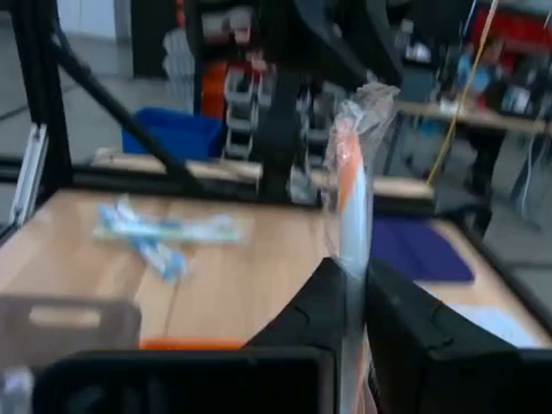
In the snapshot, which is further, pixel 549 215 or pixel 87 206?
pixel 549 215

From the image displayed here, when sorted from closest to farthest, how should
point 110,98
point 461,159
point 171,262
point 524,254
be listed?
point 171,262, point 110,98, point 524,254, point 461,159

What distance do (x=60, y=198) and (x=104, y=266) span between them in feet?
0.645

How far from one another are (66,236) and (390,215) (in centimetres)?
53.4

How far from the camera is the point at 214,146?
227.2cm

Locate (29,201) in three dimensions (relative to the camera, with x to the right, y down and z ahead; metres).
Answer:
(-0.352, -0.007, 0.566)

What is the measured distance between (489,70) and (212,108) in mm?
2079

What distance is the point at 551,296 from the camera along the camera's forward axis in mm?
1894

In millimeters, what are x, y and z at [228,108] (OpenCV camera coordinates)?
(-278, -587, 2255)

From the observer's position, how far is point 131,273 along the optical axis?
48.8 centimetres

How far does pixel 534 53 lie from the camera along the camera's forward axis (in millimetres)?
3552

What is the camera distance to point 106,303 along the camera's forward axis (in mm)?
335

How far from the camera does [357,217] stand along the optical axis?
0.090 metres

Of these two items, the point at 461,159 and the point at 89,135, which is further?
the point at 461,159

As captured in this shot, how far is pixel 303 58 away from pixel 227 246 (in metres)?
0.365

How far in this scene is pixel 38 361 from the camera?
13.94 inches

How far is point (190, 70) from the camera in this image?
2.524 meters

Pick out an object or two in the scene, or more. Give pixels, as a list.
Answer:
- orange-and-clear toothbrush [349, 190]
